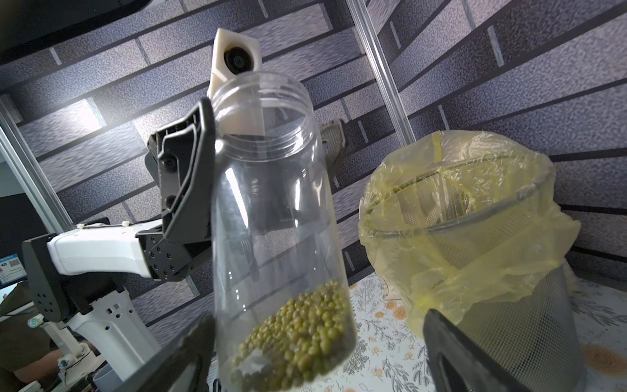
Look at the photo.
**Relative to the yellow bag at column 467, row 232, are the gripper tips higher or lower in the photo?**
lower

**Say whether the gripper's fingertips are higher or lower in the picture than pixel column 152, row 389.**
higher

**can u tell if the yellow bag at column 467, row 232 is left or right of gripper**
right

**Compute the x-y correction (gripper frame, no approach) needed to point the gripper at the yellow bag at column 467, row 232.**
right: 0.149 m, down: 0.039 m

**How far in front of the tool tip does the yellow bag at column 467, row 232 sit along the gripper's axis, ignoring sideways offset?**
about 0.121 m

